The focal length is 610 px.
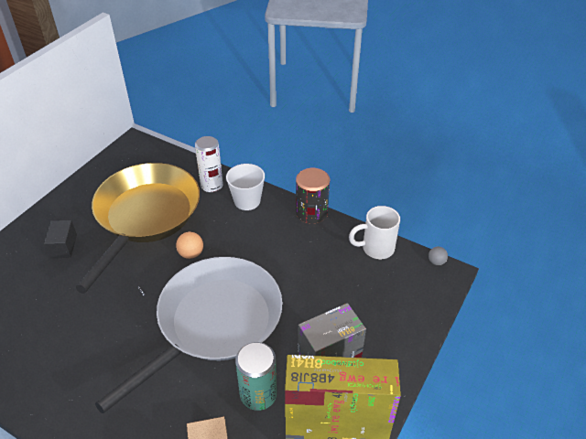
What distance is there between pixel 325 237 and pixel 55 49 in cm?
71.1

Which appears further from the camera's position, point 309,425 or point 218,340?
point 218,340

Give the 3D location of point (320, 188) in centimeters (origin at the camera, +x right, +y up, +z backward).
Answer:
(5.8, 6.6, -130.4)

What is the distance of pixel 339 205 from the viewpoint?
246.6cm

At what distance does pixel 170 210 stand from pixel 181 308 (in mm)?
282

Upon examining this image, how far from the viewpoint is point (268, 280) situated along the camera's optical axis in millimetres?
1219

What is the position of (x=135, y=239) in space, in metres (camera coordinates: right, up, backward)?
(-0.338, -0.042, -1.312)

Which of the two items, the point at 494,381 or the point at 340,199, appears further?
the point at 340,199

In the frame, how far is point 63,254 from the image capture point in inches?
51.15

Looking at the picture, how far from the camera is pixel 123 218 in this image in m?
1.386

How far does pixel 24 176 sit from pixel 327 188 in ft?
2.228

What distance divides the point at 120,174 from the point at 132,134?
206 millimetres

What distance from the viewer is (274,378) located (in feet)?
3.343

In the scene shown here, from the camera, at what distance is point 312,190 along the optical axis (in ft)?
4.271

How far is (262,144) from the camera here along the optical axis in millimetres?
2739

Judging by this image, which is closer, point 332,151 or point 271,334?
point 271,334

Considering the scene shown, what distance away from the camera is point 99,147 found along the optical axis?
1.547 metres
